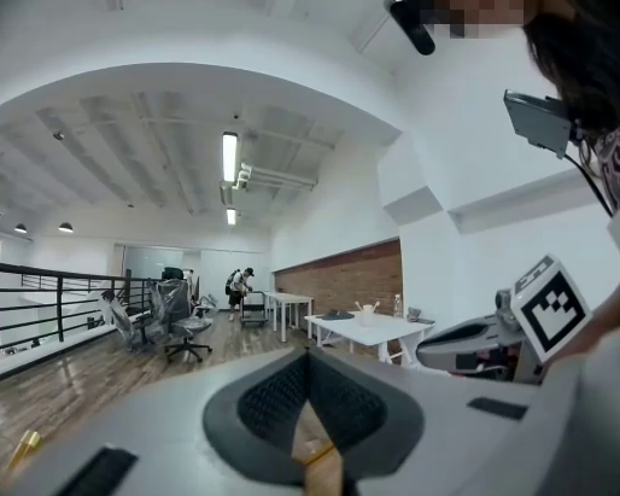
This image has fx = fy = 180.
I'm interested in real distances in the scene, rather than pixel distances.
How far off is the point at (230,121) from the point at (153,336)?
3.21 meters

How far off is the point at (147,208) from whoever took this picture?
4.48 meters

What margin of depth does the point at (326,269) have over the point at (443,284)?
1.84 meters

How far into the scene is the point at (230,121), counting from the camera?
2.20 meters

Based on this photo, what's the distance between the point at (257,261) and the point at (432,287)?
5.26 meters

